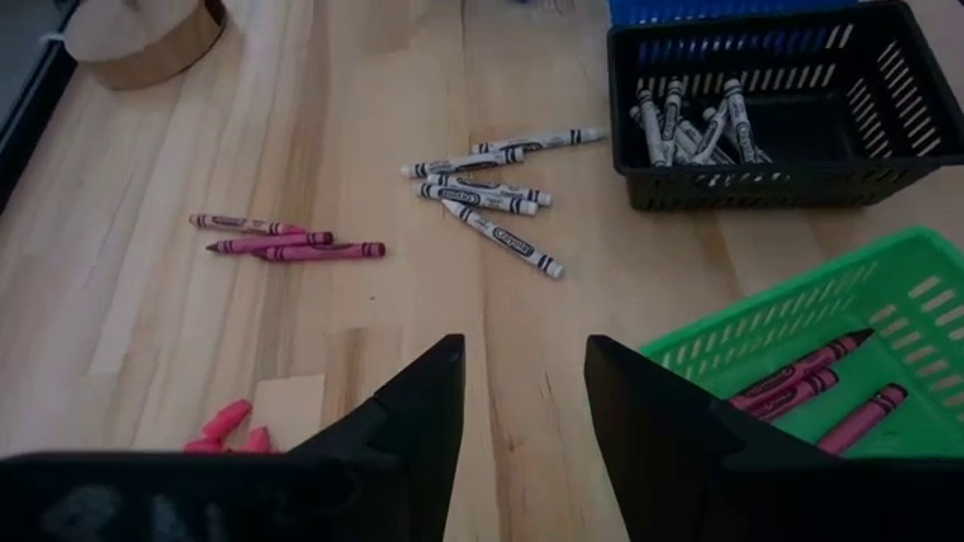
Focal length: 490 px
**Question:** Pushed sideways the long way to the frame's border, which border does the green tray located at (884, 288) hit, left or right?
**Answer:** left

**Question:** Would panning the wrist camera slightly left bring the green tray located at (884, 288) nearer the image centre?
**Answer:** no

